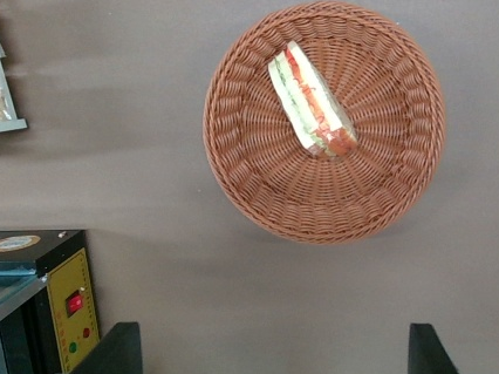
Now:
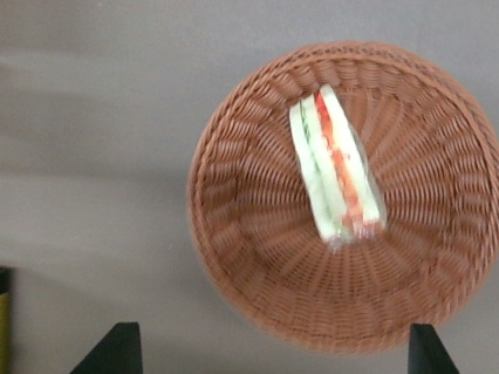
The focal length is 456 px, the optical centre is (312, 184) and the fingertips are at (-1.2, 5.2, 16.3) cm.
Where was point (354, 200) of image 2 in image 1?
[322, 118]
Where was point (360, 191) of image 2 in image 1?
[325, 111]
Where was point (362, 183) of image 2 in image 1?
[326, 105]
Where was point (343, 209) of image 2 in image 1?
[316, 125]
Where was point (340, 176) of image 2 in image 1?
[310, 104]
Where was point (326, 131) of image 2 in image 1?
[296, 75]
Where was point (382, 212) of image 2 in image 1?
[350, 130]
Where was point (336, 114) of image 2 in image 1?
[301, 60]
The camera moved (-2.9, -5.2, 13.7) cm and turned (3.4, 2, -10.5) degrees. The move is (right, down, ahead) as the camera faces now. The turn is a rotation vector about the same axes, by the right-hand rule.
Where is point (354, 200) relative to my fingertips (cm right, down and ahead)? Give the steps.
Match in image 1: (322, 118)
Lens distortion: small
Without the rotation = (322, 118) rotated by (-3.4, -2, 10.5) degrees = (315, 147)
Disparity in y = 147 - 200 = -53 px
Pixels from centre = 147 - 184 = -37 px
Depth = (focal length × move down - pixels from centre × move ahead) / disparity = (456 × (-5.2) - (-37) × 13.7) / (-53) = (-2371.2 - (-506.9)) / (-53) = -1864.3 / (-53) = 35.2 cm
Right of the camera = (x - centre x) × depth / focal length = (354 - 312) × 35.2 / 456 = 3.2 cm
Down from the camera = (y - centre y) × depth / focal length = (200 - 184) × 35.2 / 456 = 1.2 cm
Offset = (right, down, depth) - fingertips = (3.2, 1.2, 35.2) - (-1.2, 5.2, 16.3) = (4.4, -4.0, 18.9) cm
Is that point where the fingertips would close? no
